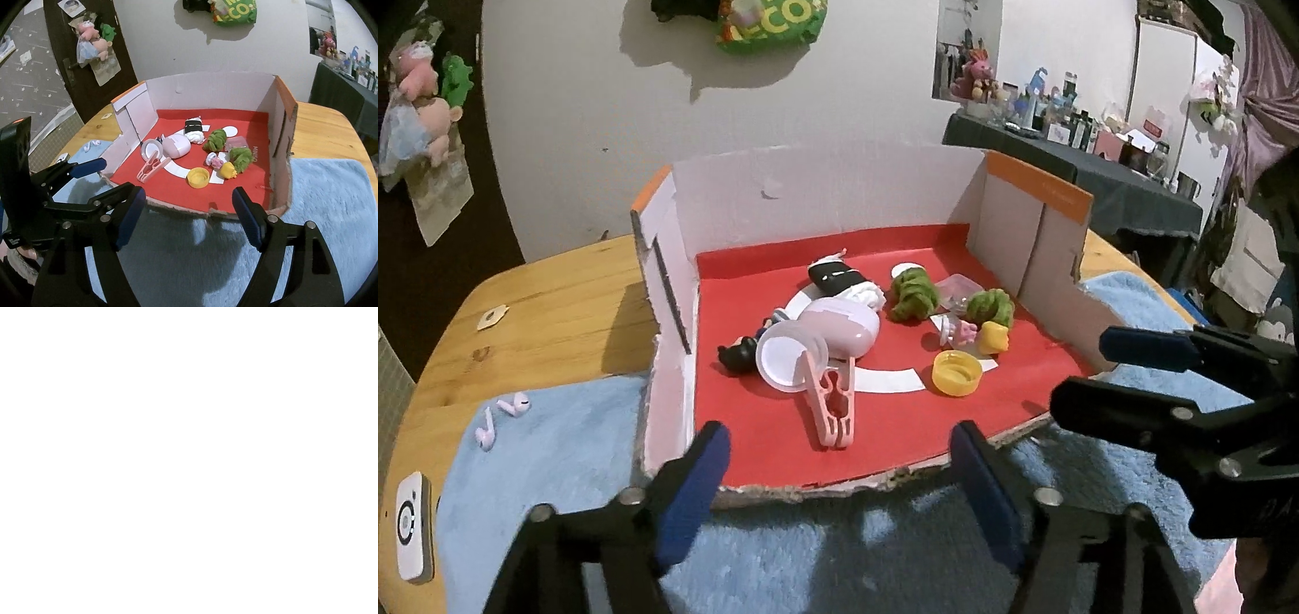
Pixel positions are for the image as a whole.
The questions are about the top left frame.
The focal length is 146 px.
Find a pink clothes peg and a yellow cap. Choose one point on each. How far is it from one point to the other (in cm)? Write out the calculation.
Pink clothes peg: at (151, 169), depth ≈ 22.8 cm
Yellow cap: at (198, 177), depth ≈ 20.3 cm
Gap in the image plane ≈ 7.3 cm
Depth gap = 22.8 - 20.3 = 2.5 cm
Straight-line distance = √(gap in the image plane² + depth gap²) = √(7.3² + 2.5²) = 7.7 cm
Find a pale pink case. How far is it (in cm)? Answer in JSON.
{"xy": [176, 147], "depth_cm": 23.4}
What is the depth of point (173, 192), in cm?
19.7
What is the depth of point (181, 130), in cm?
30.6
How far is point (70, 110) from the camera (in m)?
0.80
